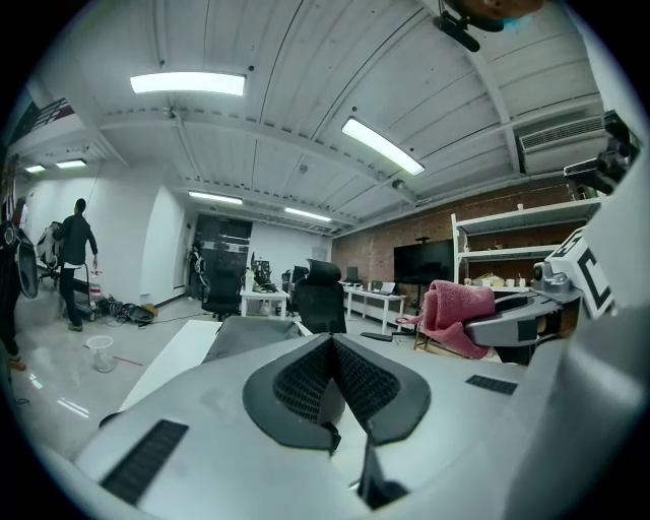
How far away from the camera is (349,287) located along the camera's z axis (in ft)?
12.587

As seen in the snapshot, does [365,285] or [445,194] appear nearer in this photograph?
[445,194]

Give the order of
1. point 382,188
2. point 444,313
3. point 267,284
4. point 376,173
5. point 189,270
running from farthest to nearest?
point 189,270, point 382,188, point 376,173, point 267,284, point 444,313

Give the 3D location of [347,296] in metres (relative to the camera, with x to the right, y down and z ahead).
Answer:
(0.541, 1.059, 4.404)

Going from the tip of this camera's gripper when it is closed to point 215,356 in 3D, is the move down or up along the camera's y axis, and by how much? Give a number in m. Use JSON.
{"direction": "down", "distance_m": 0.174}

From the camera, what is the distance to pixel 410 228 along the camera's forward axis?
3.125 metres

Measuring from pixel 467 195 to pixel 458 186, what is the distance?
14.45 inches

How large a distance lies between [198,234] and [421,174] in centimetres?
610.5

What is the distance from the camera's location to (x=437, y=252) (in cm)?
223.7

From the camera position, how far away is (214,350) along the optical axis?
0.292 meters

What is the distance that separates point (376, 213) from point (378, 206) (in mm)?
445

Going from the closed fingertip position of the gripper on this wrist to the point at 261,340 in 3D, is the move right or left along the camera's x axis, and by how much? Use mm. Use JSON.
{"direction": "left", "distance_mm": 228}

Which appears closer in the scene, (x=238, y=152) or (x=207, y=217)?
(x=238, y=152)

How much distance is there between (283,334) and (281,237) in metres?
4.912

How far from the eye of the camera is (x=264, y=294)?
182.3 centimetres

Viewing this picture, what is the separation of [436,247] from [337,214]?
2.846 meters

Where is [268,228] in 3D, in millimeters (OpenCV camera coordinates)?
(-2040, -1072, 4932)

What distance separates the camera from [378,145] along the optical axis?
1444mm

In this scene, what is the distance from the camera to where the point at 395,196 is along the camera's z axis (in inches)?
123.31

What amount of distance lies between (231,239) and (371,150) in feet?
15.422

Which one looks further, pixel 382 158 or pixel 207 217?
pixel 207 217

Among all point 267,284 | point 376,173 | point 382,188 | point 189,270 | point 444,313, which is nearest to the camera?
point 444,313

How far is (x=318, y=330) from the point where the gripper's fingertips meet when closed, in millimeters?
908

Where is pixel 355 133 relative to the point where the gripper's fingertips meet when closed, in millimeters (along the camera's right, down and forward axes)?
(268, -1364, 1213)

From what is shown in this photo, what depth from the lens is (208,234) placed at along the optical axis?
4189 millimetres

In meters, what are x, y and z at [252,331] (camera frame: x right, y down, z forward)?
(-0.265, 0.248, 0.472)

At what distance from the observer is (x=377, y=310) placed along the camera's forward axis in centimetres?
359.8
